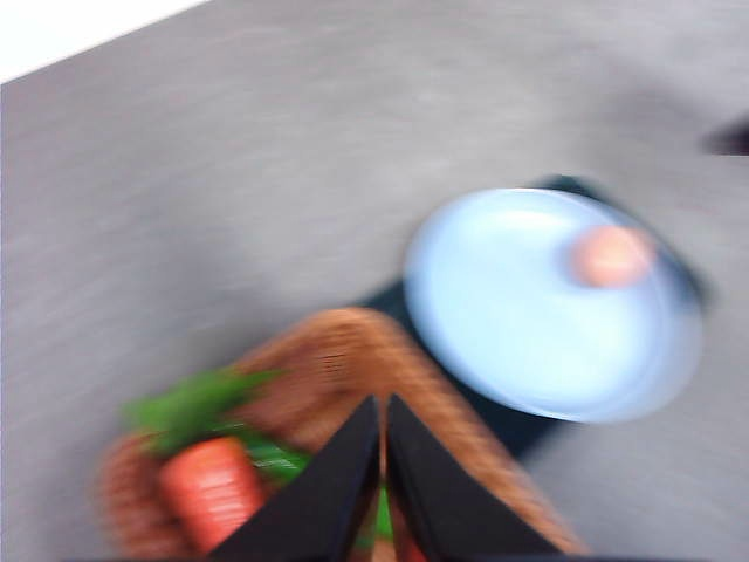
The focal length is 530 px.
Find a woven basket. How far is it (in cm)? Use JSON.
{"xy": [346, 354], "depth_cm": 37.5}
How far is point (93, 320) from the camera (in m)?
0.426
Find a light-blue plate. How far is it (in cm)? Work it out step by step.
Position in the image: (552, 345)
Edge pixels: (406, 274), (700, 333)
Size in the image = √((700 − 406)² + (333 − 274)²) = 300 px
Physical size ≈ 24.6 cm
Distance = focal length × physical size ÷ size in the image = 530 × 24.6 ÷ 300 = 43.5 cm
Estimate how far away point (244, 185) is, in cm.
50.0
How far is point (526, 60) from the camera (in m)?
0.606
